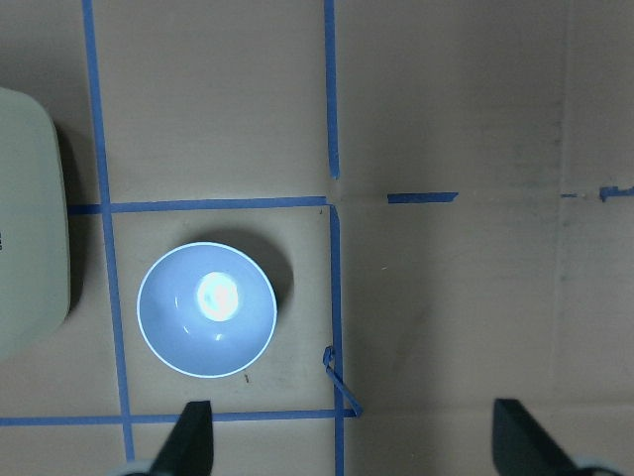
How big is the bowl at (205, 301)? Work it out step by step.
Real size ≈ 13.6 cm
Opposite edges: (137, 309), (276, 309)
Apparent size = 276 - 137 = 139 px
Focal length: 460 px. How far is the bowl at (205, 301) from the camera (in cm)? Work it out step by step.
Depth = focal length * real size / apparent size = 460 * 13.6 / 139 = 45.0 cm
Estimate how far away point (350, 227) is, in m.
0.48
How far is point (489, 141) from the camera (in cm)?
47.2
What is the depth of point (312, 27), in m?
0.46
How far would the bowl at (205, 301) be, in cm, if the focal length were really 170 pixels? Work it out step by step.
Depth = focal length * real size / apparent size = 170 * 13.6 / 139 = 16.6 cm
